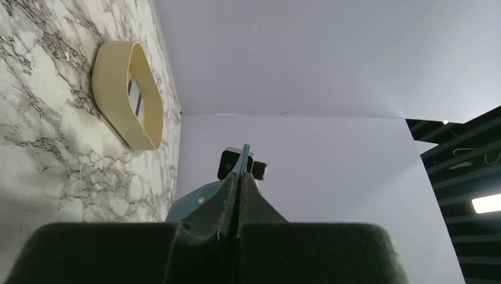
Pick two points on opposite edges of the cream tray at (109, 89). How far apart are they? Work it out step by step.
True size ≈ 16.8 cm
Opposite edges: (109, 41), (144, 150)
Apparent size = √((144 - 109)² + (150 - 41)²) = 114 px
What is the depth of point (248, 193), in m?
0.106
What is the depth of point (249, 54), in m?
0.726
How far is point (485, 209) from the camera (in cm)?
159.4
